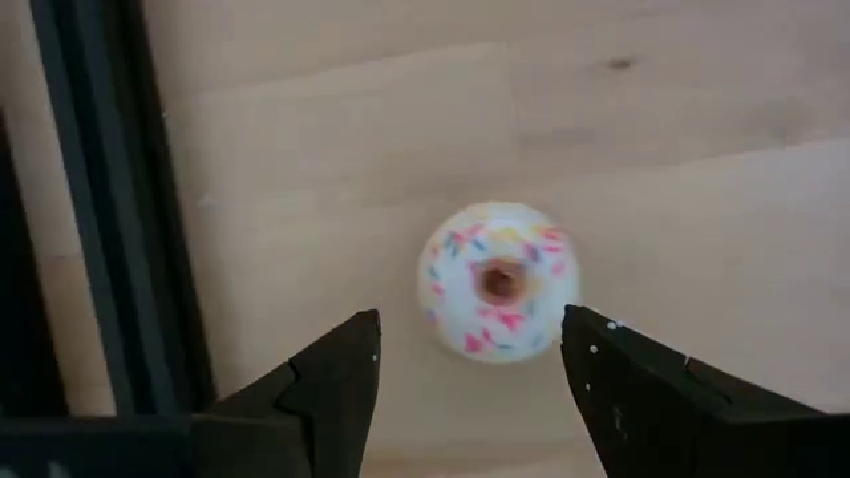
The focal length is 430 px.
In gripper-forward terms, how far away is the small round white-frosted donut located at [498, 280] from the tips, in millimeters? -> 29 millimeters
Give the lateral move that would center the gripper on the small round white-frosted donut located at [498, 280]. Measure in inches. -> 0.5 inches to the right
